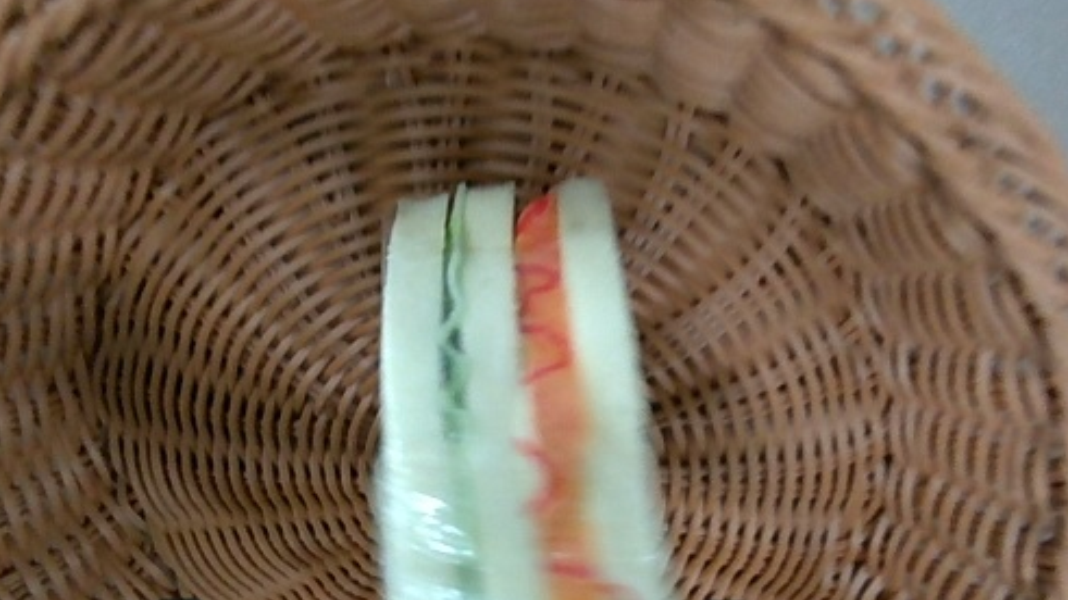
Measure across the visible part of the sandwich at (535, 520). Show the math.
Physical size ≈ 5.7 cm
Opposite edges: (378, 536), (660, 509)
Size in the image = √((660 - 378)² + (536 - 509)²) = 283 px
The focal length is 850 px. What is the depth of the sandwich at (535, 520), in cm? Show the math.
Distance = focal length × physical size / size in the image = 850 × 5.7 / 283 = 17.1 cm
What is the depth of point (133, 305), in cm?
22.7
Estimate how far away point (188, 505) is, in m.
0.249
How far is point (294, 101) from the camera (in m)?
0.201
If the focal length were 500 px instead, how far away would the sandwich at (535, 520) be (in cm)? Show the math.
Distance = focal length × physical size / size in the image = 500 × 5.7 / 283 = 10.1 cm
